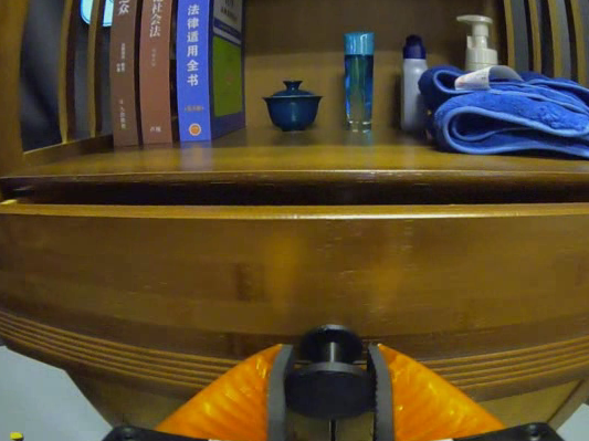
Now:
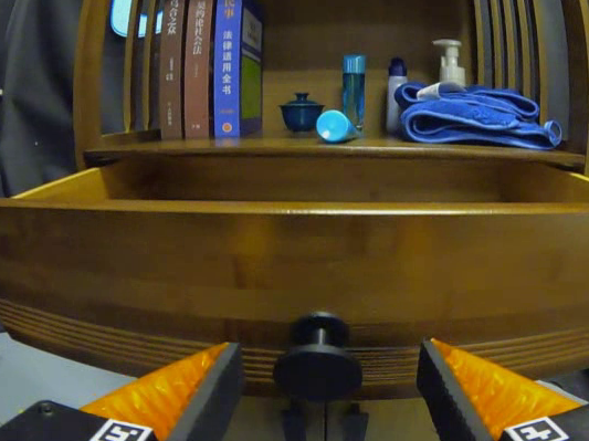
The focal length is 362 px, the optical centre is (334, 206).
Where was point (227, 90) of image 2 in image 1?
[193, 80]
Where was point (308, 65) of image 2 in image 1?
[300, 47]
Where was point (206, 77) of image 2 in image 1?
[166, 66]
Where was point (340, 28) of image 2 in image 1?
[338, 2]
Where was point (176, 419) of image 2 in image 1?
on the gripper
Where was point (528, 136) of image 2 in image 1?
out of view
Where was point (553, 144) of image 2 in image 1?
out of view
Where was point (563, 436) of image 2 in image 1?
on the gripper
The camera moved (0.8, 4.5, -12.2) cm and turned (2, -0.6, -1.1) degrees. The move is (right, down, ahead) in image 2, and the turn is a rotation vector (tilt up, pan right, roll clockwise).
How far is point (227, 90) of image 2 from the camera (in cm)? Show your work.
Match in image 1: (193, 80)
Lens distortion: too large to triangulate
Estimated depth: about 47.7 cm
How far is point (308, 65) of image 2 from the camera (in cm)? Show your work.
Match in image 1: (300, 47)
Lens distortion: too large to triangulate
Estimated depth: about 61.5 cm
